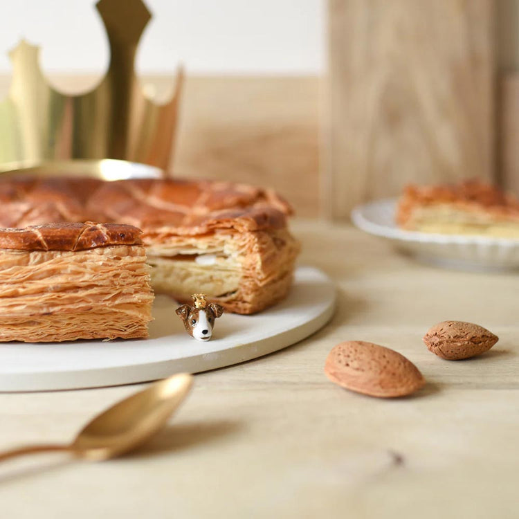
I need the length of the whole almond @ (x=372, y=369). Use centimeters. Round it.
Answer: 4
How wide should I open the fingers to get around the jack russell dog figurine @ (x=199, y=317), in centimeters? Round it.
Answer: 2
